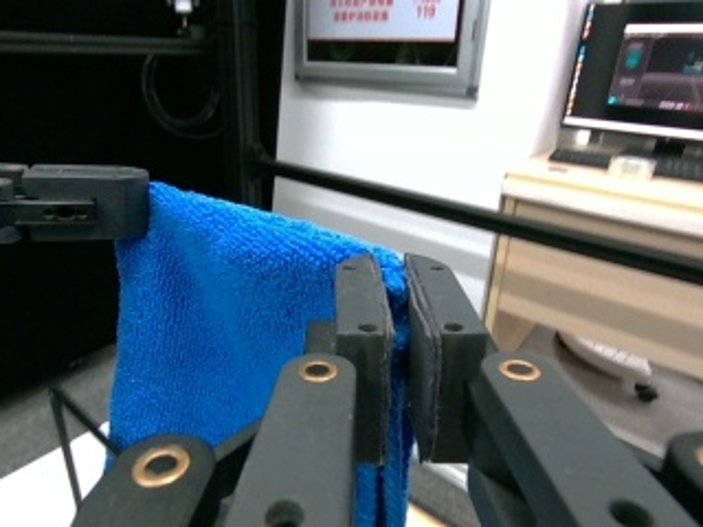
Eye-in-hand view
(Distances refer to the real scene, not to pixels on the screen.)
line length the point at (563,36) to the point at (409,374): 60.3 in
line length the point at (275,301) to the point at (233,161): 53.0 in
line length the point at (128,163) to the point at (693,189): 57.6 in
